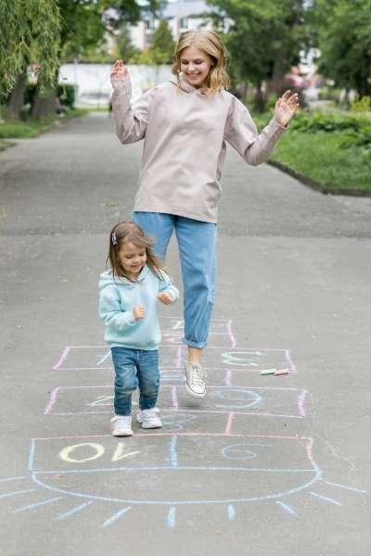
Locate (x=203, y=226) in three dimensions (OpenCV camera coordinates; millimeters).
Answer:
(95, -270, 5445)

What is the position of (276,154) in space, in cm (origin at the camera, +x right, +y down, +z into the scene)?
(222, -301, 2517)

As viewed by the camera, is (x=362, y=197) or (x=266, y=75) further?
(x=266, y=75)

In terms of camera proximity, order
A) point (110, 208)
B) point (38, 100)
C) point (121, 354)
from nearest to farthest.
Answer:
1. point (121, 354)
2. point (110, 208)
3. point (38, 100)

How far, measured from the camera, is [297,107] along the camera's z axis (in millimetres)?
5371

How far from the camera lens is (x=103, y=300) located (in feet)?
15.9

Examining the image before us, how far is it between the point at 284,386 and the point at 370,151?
53.3 ft

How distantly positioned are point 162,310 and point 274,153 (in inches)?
713

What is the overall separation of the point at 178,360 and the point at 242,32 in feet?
154

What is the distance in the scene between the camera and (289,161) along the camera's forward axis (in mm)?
22344

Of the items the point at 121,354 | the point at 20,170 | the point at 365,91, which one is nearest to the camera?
the point at 121,354

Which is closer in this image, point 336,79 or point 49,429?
point 49,429

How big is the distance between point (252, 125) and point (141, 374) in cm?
151

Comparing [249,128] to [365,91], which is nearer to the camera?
[249,128]

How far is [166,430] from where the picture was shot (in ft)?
16.3

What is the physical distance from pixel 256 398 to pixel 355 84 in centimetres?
4725

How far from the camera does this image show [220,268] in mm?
9789

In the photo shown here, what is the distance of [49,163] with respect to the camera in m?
22.7

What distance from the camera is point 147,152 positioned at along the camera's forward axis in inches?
216

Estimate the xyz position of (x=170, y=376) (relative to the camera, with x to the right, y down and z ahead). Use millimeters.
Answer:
(-89, 572, 6000)

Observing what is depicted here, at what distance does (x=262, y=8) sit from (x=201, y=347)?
46.6 m

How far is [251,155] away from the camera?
17.8 feet

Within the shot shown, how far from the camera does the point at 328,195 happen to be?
16750 mm
